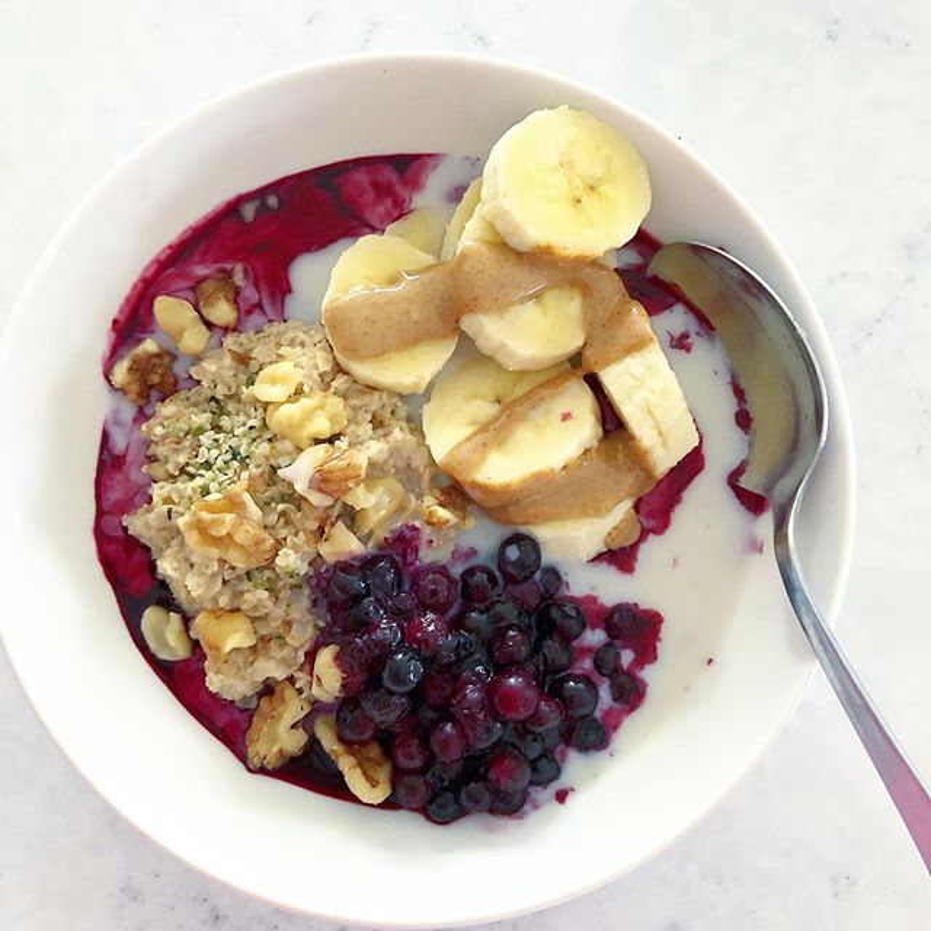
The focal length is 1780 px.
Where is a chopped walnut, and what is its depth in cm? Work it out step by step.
Location: (229, 530)
Opposite edges: (189, 511), (277, 552)
Size in pixels = sqrt((277 - 189)^2 + (552 - 511)^2) = 97 px
True size: about 1.9 cm
Distance = focal length * true size / size in pixels = 1780 * 1.9 / 97 = 34.9 cm
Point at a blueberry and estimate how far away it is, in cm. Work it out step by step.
Location: (514, 694)
Opposite edges: (514, 666), (514, 720)
Size in pixels = 720 - 666 = 54 px
True size: about 1.1 cm
Distance = focal length * true size / size in pixels = 1780 * 1.1 / 54 = 36.3 cm
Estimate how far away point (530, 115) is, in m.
0.34
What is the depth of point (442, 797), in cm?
35.9
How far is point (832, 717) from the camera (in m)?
0.37
